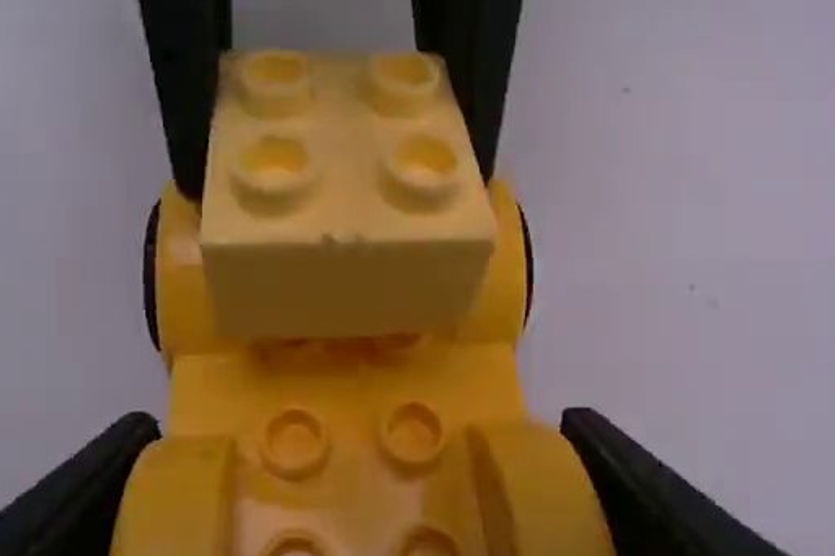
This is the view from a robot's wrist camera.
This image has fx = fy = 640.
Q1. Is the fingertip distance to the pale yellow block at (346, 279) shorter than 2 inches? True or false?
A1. true

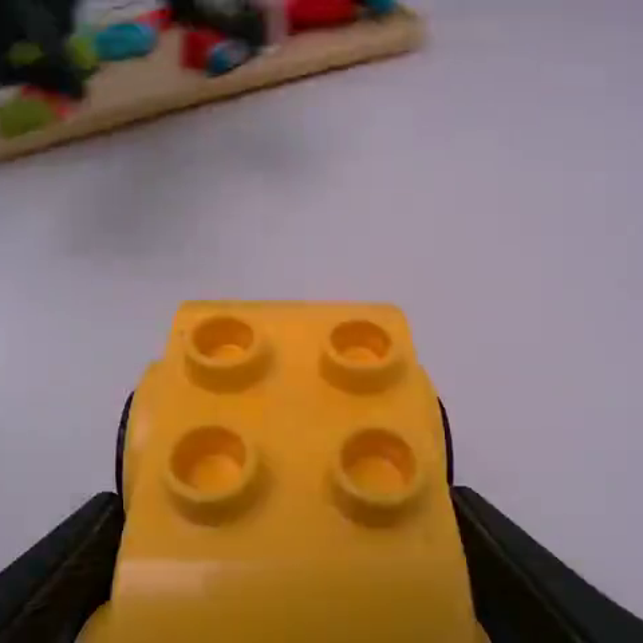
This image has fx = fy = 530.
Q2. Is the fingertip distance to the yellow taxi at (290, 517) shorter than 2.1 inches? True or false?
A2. true

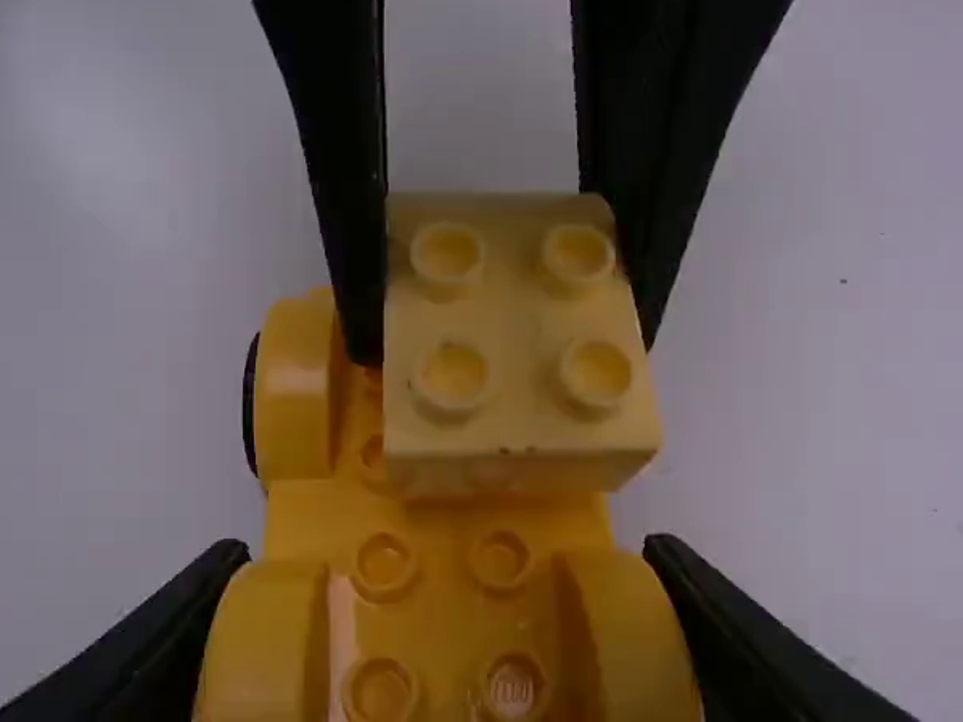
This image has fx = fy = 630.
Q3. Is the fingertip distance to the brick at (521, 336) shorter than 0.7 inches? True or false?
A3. false

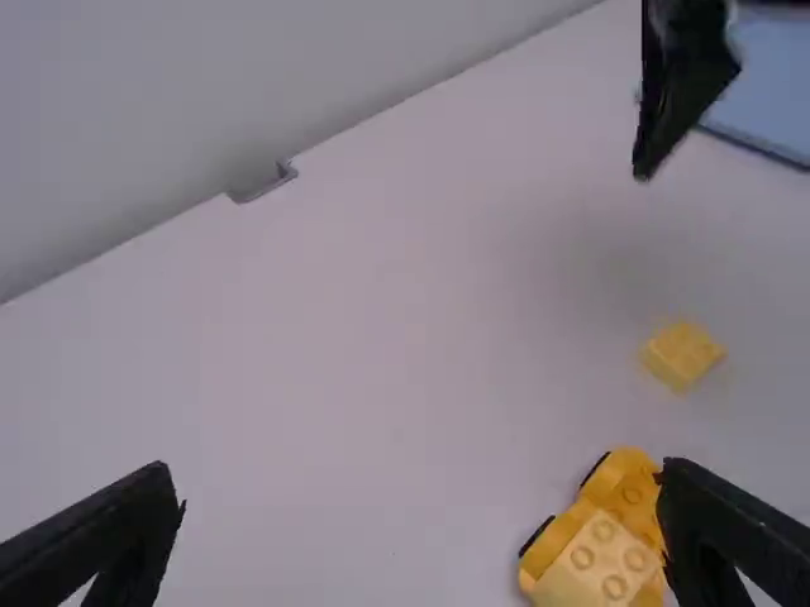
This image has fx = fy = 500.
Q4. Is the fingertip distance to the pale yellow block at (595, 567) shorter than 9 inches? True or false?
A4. true

